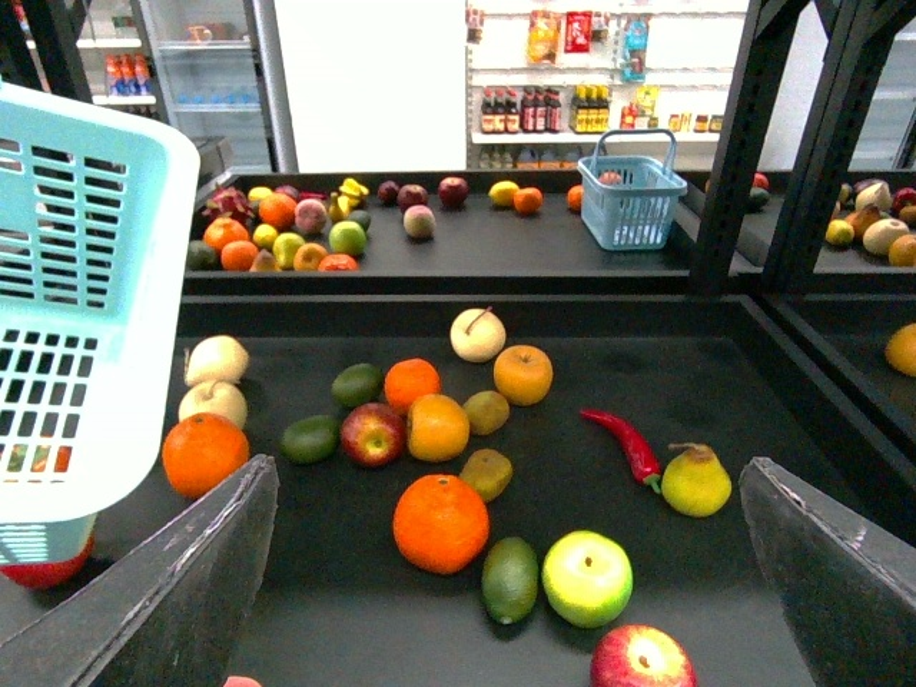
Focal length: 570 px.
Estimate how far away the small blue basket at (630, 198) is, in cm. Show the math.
True size ~ 24.8 cm
Edge pixels: (584, 190), (686, 190)
Size in pixels = 686 - 584 = 102 px
Distance from the camera = focal length * true size / size in pixels = 570 * 24.8 / 102 = 138.6 cm
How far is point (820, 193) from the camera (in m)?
0.953
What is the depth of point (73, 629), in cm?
6.2
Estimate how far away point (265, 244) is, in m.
1.327
